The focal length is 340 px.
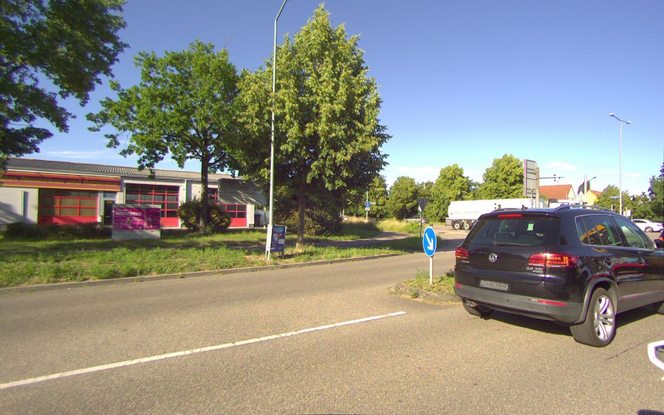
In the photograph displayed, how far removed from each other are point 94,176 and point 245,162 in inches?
800

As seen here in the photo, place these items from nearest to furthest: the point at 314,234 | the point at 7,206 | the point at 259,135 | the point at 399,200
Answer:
the point at 259,135, the point at 314,234, the point at 7,206, the point at 399,200

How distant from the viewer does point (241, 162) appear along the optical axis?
1197 cm

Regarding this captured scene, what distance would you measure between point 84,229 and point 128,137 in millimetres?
5003

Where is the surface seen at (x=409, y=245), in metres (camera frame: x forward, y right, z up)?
(18.99, 4.19, -1.88)

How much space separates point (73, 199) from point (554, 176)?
4432 cm

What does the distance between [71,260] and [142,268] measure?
5.81ft

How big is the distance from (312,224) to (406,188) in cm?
6014

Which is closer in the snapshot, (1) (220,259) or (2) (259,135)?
(1) (220,259)

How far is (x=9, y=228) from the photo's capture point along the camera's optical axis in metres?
15.5

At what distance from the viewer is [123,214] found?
16.0 meters

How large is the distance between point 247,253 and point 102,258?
4.36 m

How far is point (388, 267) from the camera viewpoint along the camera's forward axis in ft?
34.9

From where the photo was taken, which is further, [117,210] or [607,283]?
[117,210]

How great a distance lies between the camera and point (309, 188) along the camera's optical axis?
604 inches

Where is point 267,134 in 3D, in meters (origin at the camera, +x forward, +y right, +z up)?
(12.99, -2.54, 2.78)

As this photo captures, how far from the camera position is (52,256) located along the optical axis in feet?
32.2

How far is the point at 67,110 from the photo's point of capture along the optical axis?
9.66m

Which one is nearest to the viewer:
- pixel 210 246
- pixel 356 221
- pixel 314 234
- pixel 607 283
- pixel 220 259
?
pixel 607 283

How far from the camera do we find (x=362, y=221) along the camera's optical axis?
3455 cm

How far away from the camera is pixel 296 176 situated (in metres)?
13.5

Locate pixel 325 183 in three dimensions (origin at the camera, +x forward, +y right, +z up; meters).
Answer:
(13.03, -0.33, 0.99)

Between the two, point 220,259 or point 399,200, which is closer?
point 220,259
